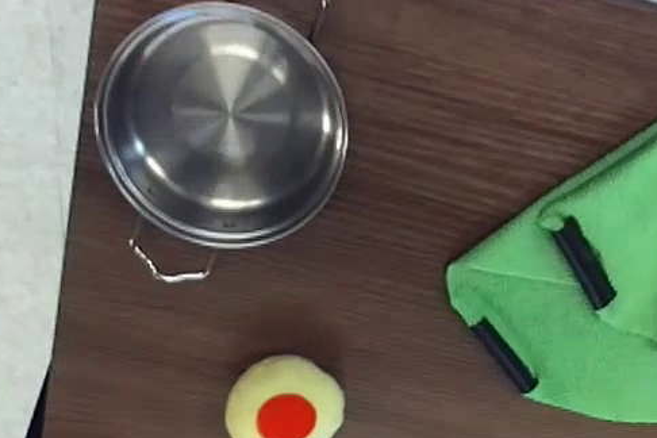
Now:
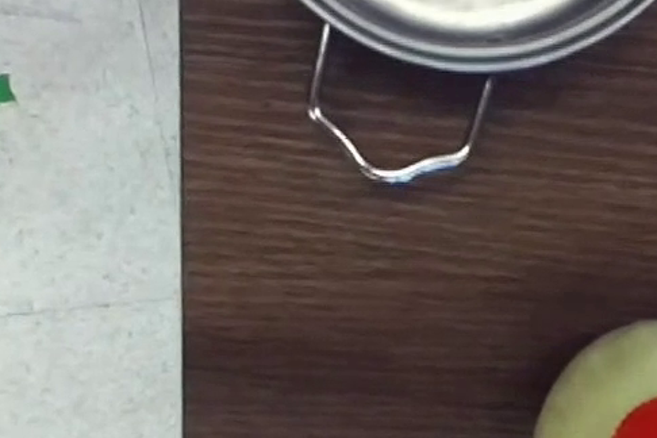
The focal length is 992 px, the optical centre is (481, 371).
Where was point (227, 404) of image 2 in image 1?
[74, 356]
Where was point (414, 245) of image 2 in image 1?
[180, 296]
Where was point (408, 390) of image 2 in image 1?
[171, 363]
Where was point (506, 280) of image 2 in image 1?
[226, 319]
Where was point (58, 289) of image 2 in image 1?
out of view
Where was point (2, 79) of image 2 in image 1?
out of view
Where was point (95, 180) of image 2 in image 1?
out of view
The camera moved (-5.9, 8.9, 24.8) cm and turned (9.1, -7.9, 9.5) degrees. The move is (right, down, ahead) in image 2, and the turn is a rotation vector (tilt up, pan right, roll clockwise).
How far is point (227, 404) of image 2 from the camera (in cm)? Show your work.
Match in image 1: (74, 356)
Lens distortion: small
Corrected for the turn = (74, 356) rotated by (-9.1, 7.9, -9.5) degrees = (237, 566)
Shift in y = 566 - 404 = 162 px
Pixels from centre = 566 - 371 = 195 px
Depth = (focal length × move down - pixels from centre × move ahead) / shift = (992 × 8.9 - 195 × 24.8) / 162 = (8828.8 - 4836) / 162 = 3992.8 / 162 = 24.6 cm
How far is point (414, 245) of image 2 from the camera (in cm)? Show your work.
Match in image 1: (180, 296)
Lens distortion: small
Corrected for the turn = (180, 296) rotated by (-9.1, 7.9, -9.5) degrees = (328, 492)
Shift in y = 492 - 245 = 247 px
Pixels from centre = 492 - 371 = 121 px
Depth = (focal length × move down - pixels from centre × move ahead) / shift = (992 × 8.9 - 121 × 24.8) / 247 = (8828.8 - 3000.8) / 247 = 5828 / 247 = 23.6 cm
